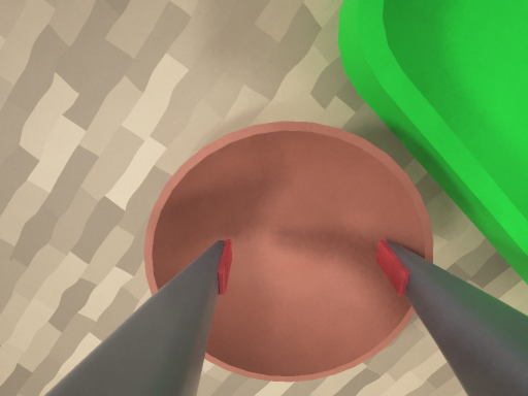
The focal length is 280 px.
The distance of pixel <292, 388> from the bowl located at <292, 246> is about 0.09 m.
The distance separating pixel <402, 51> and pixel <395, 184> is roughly 0.06 m.
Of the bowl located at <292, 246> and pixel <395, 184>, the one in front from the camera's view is pixel <395, 184>.
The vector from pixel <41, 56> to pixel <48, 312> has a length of 0.13 m.
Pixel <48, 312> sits 0.15 m from the camera.
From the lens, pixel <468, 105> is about 0.12 m away.
